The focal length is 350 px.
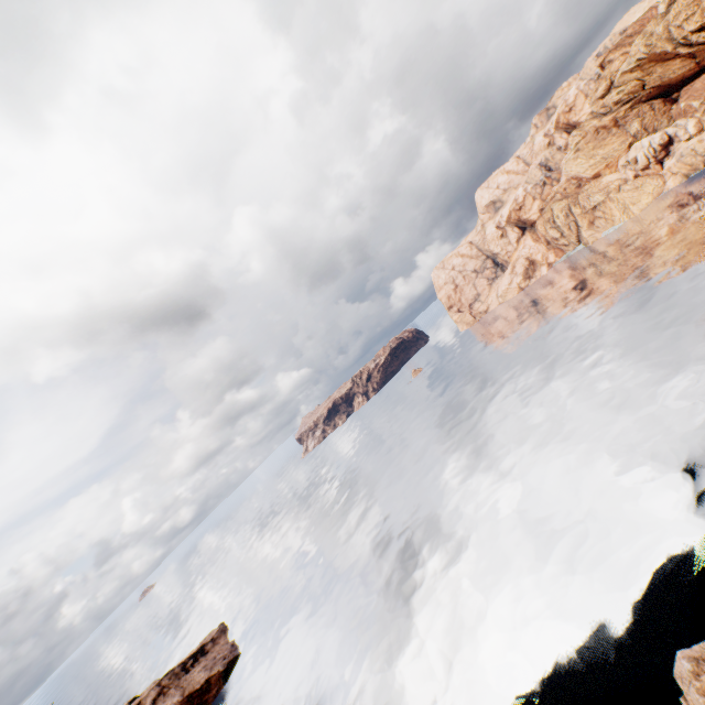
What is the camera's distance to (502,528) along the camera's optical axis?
39.0m

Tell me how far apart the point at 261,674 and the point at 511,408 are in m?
56.2

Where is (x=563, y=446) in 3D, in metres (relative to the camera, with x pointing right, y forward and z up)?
(25.32, 42.31, -11.31)

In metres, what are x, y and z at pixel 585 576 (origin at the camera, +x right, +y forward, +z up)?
(18.51, 28.00, -17.81)

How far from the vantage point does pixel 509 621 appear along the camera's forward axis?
29.8 m

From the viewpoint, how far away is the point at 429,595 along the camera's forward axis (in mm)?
39281

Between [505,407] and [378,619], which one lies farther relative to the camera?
[505,407]

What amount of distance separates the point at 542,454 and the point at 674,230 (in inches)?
2278

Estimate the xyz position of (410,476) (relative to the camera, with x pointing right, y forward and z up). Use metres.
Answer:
(11.32, 69.00, -24.26)

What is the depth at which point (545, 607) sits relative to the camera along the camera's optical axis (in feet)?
93.2

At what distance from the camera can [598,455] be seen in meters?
37.0

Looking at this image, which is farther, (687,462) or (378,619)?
(378,619)

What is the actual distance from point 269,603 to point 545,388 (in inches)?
2648

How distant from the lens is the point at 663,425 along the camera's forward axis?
33.9 meters

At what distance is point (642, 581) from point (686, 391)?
20535 millimetres

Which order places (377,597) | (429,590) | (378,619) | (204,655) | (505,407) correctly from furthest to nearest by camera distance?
1. (204,655)
2. (505,407)
3. (377,597)
4. (378,619)
5. (429,590)

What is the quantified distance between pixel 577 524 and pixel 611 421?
45.4ft

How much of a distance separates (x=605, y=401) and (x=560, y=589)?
79.3 feet

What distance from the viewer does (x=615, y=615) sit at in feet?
79.9

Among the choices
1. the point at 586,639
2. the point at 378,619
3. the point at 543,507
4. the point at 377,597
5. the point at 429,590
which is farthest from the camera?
the point at 377,597

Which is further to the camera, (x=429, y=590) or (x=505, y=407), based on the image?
(x=505, y=407)

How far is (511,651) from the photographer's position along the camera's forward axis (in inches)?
1088

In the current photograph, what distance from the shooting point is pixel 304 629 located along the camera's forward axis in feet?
174
